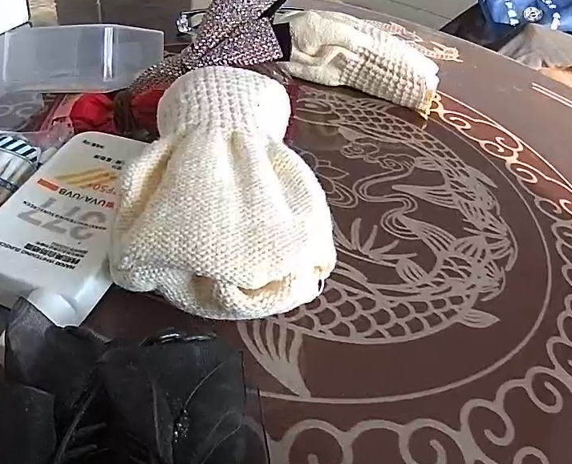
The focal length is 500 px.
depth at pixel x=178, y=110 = 16 cm
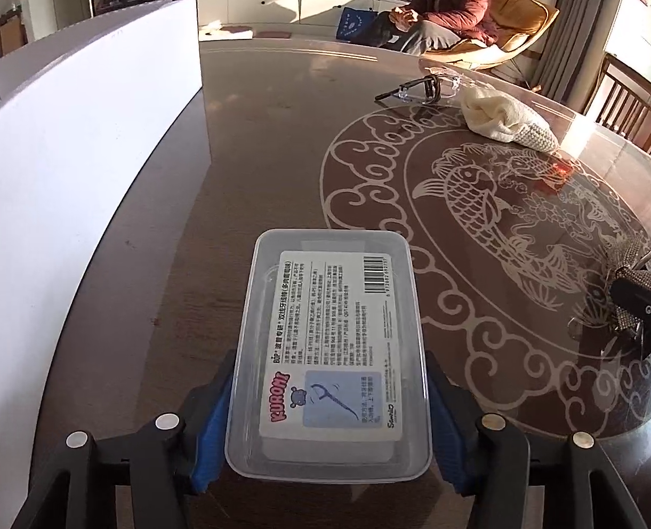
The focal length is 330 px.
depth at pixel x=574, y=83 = 172 cm
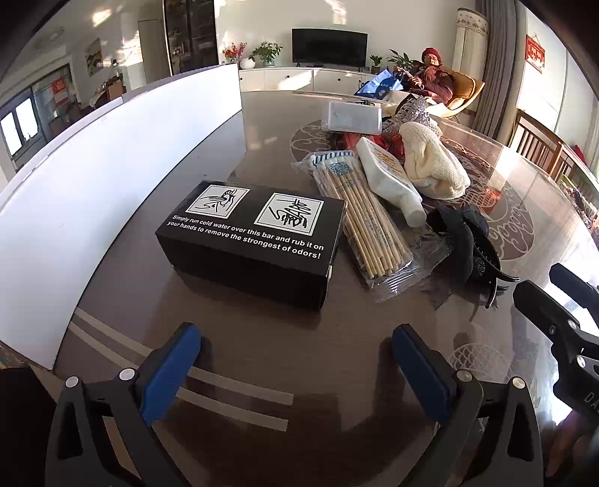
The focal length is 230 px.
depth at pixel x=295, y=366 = 12 cm
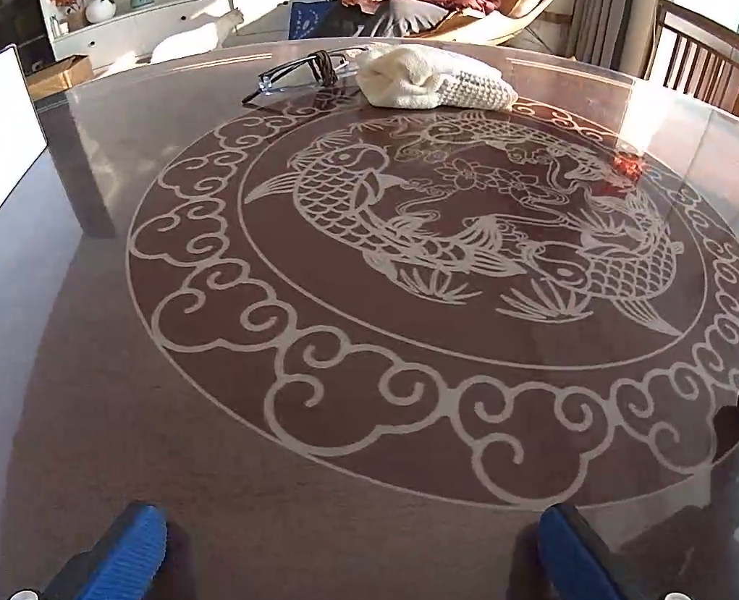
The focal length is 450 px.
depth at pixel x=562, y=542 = 9 cm
